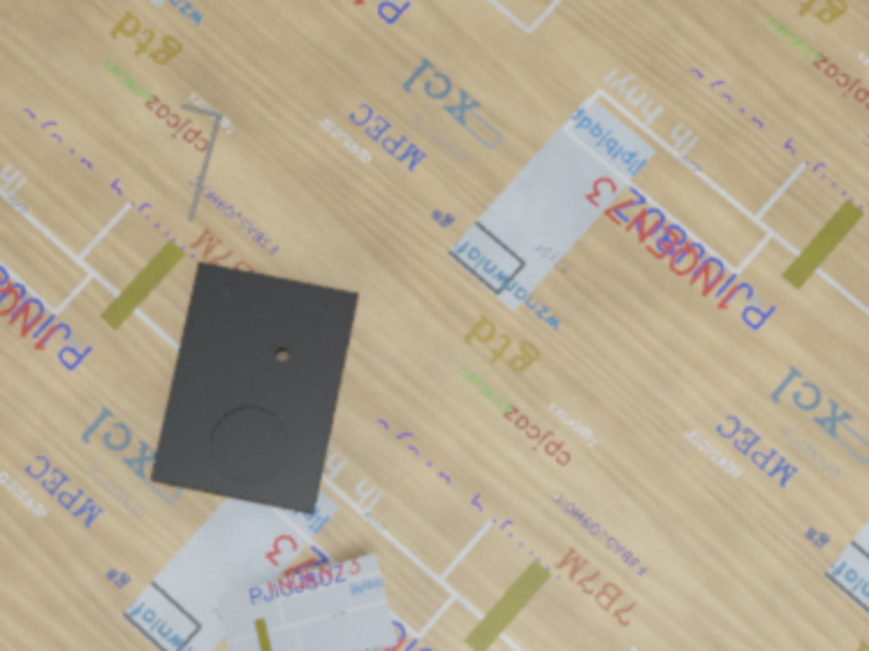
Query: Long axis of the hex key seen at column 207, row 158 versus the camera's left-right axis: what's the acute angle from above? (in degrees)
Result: 76
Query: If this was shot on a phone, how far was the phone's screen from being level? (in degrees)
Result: 11
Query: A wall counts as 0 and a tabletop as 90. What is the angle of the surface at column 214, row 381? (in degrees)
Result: 90
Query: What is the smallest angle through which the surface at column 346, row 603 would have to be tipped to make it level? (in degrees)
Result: 28
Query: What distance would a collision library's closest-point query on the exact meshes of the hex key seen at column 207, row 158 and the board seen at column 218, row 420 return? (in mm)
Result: 31
